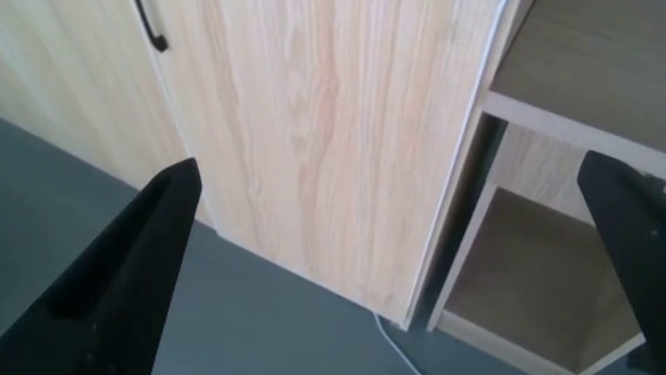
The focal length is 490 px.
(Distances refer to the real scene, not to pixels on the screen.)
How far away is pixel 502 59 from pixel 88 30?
1.882ft

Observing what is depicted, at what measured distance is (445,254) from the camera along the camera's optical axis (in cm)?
87.8

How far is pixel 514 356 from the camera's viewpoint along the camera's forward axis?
37.74 inches

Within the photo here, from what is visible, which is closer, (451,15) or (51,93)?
(451,15)

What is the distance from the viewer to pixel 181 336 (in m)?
1.034

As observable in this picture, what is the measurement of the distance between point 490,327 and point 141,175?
29.86 inches

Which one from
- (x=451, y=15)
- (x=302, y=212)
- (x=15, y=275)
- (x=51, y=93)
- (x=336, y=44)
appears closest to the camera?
(x=451, y=15)

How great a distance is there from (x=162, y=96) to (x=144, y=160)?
0.861ft

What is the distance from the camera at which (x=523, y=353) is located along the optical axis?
917 millimetres

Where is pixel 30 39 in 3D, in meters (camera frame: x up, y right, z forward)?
(0.244, -0.498, 0.836)

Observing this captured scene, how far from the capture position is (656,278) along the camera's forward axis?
10.3 centimetres

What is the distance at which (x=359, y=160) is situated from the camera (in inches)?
25.21

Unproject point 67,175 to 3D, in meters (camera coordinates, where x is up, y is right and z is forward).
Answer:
(0.030, -0.667, 1.275)

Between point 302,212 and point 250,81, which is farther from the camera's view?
point 302,212

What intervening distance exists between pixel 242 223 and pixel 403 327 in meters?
0.385

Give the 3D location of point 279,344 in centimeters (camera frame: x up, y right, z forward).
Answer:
(-32.3, -10.6, 102.5)

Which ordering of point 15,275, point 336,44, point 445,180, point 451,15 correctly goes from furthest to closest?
1. point 15,275
2. point 445,180
3. point 336,44
4. point 451,15

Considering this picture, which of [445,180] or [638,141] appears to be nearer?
[638,141]

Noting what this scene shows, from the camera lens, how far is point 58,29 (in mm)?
760

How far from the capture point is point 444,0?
42.3 cm

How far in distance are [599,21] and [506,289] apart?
571mm

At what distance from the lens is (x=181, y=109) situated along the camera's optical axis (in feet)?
2.471

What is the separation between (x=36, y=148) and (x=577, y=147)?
1.321 m
